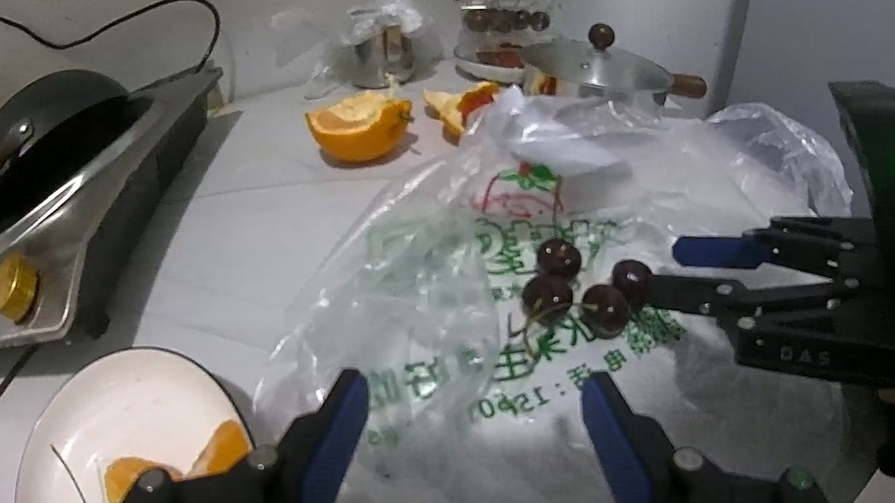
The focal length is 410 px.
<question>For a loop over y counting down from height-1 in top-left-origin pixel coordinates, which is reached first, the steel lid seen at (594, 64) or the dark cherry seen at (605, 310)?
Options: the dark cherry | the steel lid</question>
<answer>the dark cherry</answer>
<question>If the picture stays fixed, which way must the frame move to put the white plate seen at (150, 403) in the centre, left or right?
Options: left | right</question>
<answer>left</answer>
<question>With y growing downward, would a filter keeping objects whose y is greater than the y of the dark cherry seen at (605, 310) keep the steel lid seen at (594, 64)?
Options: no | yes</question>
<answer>no</answer>
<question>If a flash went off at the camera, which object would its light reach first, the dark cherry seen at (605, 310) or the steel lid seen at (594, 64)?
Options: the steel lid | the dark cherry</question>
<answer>the dark cherry</answer>
